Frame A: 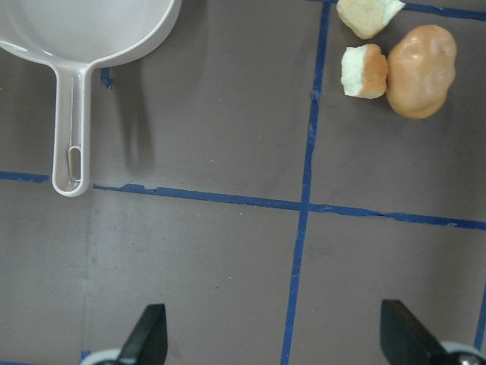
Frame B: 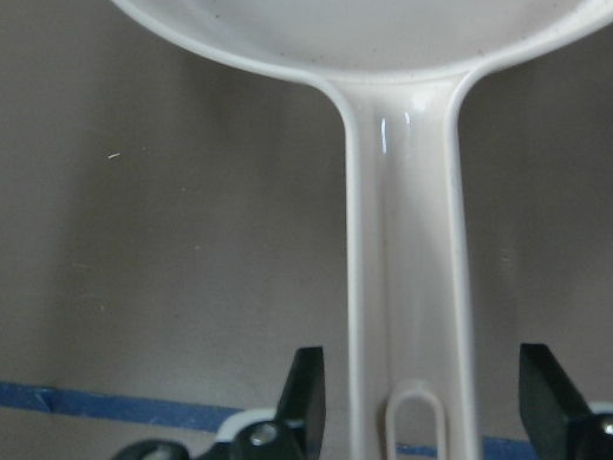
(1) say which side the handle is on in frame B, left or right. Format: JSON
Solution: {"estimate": "right"}
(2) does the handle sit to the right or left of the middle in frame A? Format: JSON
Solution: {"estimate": "left"}
